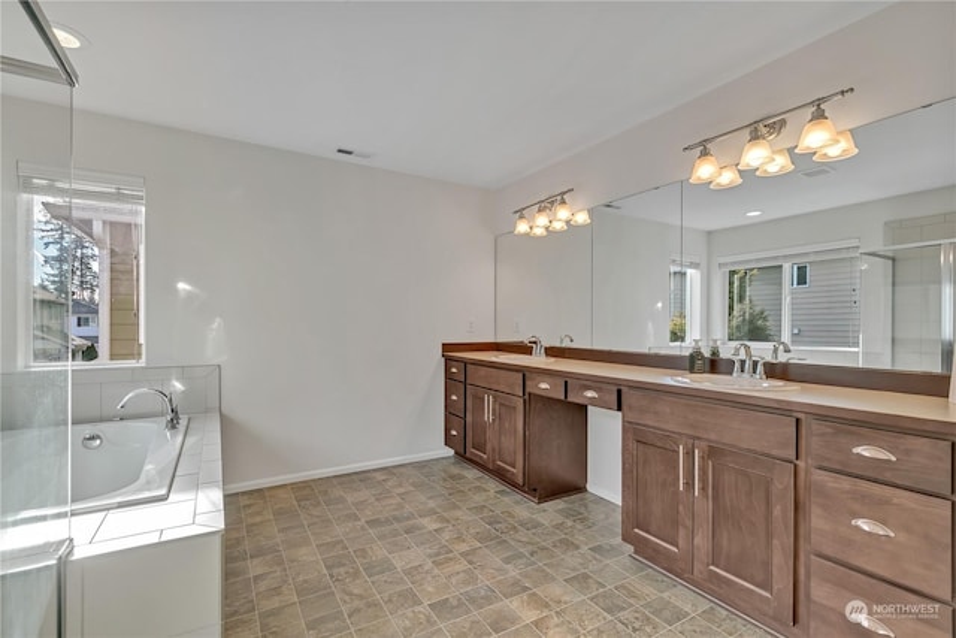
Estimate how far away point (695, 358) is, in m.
2.389
